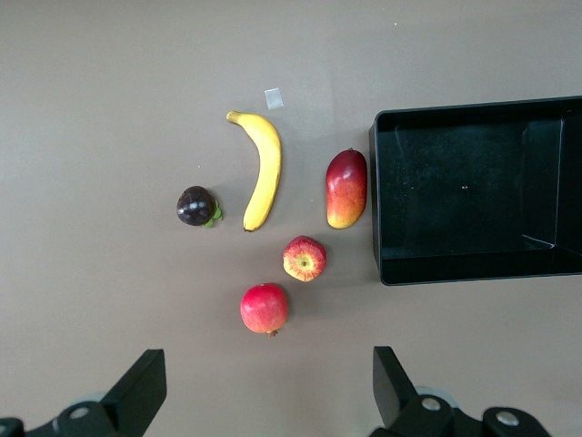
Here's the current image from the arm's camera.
Horizontal and vertical move so the jaws point at the banana?
A: left 48 mm, down 177 mm B: right 48 mm, down 177 mm C: right 48 mm, up 177 mm D: left 48 mm, up 177 mm
D
How far left or right of the fingertips is the apple at pixel x=304, y=254?
A: left 25 mm B: right 25 mm
B
How much do the fingers need to go left or right to get in line with the red fruit at pixel x=264, y=304?
A: left 37 mm B: right 37 mm
A
By how much should the gripper move forward to bring its tips level with the apple at pixel x=304, y=254?
A: 221 mm B: 377 mm C: 1094 mm D: 642 mm
B
find the forward offset of the banana from the fingertips along the gripper's pointing direction
A: 389 mm B: 608 mm
A
